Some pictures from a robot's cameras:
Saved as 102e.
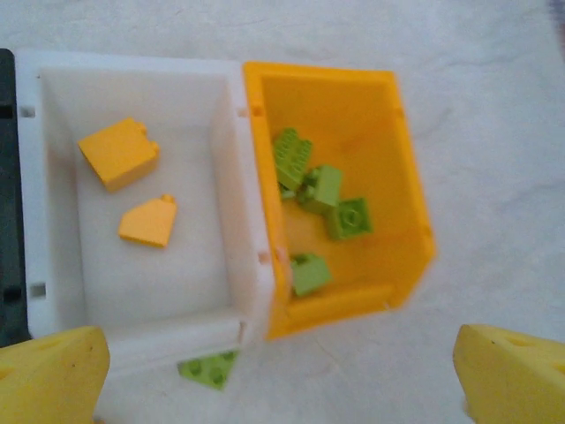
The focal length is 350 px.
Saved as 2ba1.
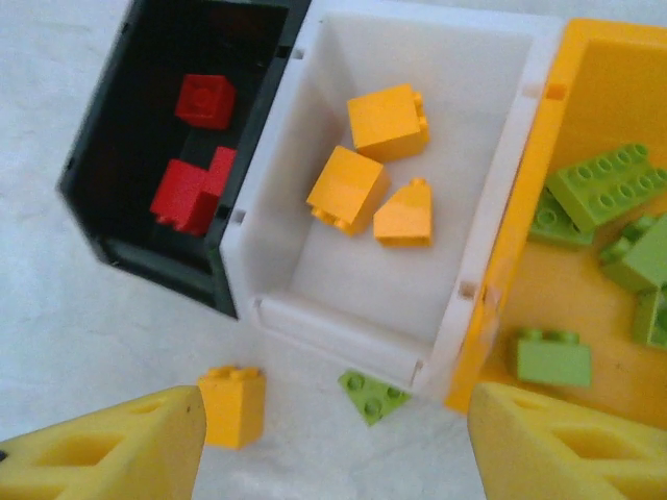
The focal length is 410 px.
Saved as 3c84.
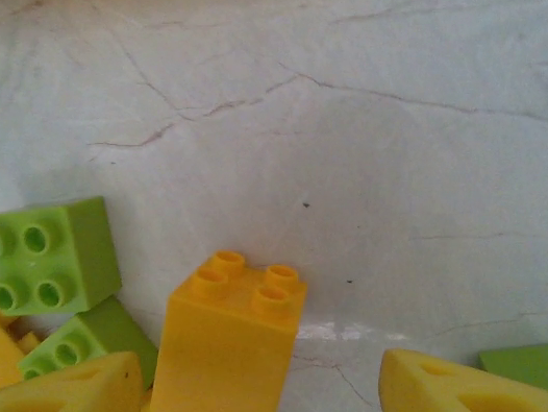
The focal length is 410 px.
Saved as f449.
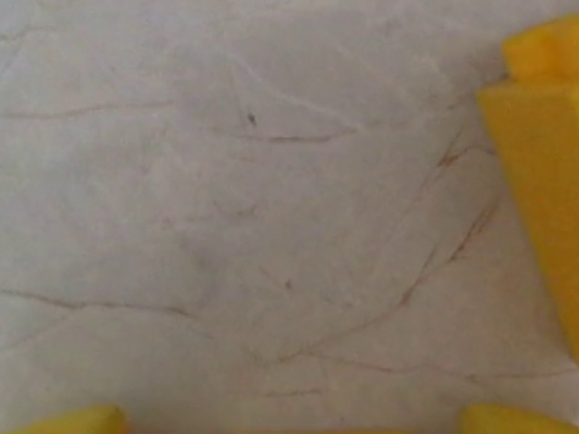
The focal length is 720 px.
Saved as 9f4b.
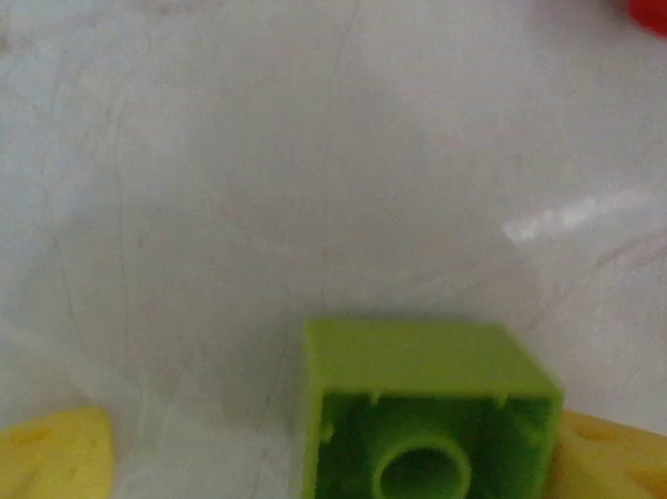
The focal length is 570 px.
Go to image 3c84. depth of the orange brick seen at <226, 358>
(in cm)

approx. 9.6 cm

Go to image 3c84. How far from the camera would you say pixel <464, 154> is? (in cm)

approx. 10.9 cm

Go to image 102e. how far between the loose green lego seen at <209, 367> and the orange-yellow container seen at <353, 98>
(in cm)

approx. 22.3 cm

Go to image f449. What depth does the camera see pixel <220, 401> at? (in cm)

approx. 9.5 cm

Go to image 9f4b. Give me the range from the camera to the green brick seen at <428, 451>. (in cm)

approx. 8.4 cm

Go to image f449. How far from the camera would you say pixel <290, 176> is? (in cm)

approx. 9.0 cm

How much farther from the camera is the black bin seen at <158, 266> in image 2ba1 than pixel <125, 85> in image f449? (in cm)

16.9 cm

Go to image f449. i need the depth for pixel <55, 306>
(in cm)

approx. 9.3 cm

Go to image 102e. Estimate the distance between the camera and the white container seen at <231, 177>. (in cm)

approx. 22.5 cm

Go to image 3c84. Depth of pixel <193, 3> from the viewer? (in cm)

approx. 11.4 cm

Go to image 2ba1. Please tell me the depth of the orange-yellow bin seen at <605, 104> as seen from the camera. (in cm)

approx. 19.6 cm

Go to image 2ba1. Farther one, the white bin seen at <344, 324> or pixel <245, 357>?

pixel <245, 357>

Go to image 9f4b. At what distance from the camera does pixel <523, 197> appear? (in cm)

approx. 9.0 cm

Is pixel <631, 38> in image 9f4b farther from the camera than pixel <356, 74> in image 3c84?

no

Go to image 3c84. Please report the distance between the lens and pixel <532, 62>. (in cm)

approx. 10.3 cm

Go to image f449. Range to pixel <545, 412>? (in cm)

approx. 9.6 cm

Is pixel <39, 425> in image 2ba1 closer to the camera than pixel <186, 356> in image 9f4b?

no

